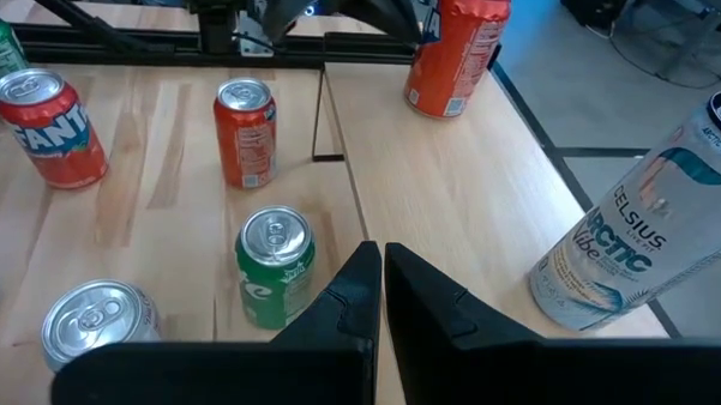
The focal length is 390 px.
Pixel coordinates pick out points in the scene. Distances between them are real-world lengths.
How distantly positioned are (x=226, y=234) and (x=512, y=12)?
10.847 feet

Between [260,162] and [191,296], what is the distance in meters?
0.160

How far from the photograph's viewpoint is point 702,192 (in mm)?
167

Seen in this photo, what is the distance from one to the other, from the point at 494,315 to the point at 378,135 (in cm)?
30.0

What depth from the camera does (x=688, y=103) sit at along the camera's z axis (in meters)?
2.508

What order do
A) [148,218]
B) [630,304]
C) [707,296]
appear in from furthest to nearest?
[707,296]
[148,218]
[630,304]

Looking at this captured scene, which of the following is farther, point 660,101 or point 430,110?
point 660,101

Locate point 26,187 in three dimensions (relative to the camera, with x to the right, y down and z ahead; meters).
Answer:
(-0.374, -0.017, 0.425)

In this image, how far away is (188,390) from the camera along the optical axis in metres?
0.037

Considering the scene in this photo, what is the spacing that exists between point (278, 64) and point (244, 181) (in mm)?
275

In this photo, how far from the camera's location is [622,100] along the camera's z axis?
2420 mm

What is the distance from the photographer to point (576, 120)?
2209 millimetres

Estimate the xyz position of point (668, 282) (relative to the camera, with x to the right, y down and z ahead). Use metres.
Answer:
(0.159, 0.041, 0.203)

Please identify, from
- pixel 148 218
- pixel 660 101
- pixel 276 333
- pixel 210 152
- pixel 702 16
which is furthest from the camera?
pixel 702 16

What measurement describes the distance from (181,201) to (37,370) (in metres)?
0.201

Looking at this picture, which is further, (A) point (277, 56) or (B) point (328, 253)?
(A) point (277, 56)

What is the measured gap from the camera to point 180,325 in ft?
1.192

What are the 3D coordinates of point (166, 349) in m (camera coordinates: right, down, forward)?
(-0.018, 0.014, 0.036)

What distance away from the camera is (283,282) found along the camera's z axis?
0.973ft

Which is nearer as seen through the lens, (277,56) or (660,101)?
(277,56)

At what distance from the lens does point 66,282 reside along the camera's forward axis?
0.369m

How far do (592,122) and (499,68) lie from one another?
633 millimetres

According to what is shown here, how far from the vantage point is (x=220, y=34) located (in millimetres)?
591
